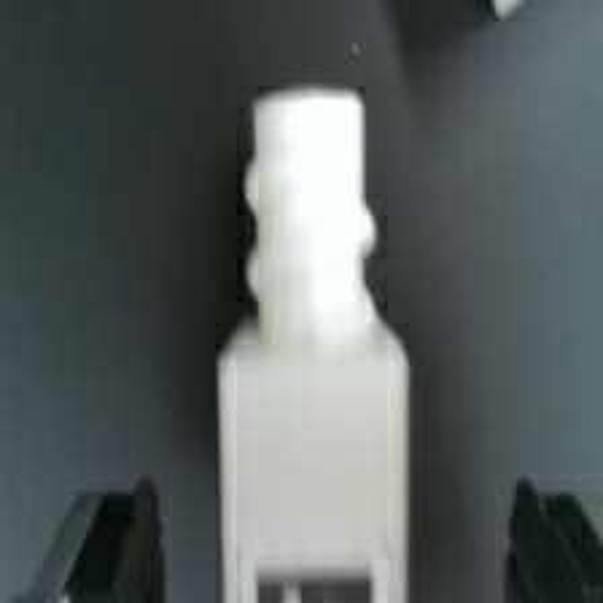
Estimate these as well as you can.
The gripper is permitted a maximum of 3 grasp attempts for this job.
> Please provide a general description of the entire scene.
A white object with a rectangular body and a narrower cylindrical end bearing rounded bumps lies on a plain dark grey surface. Dark gripper fingers appear at the lower left and lower right, on either side of the object. A small part of another white item is visible at the top edge, and the image is somewhat blurry.
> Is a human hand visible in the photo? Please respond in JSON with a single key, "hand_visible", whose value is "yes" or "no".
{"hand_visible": "no"}
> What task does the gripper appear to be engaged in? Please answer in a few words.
Approaching an object to grasp it
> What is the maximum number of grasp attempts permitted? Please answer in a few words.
3 grasp attempts
> is point (106, 450) further away than 6 centimetres from cam
Write 1 for yes and 0 for no.
1
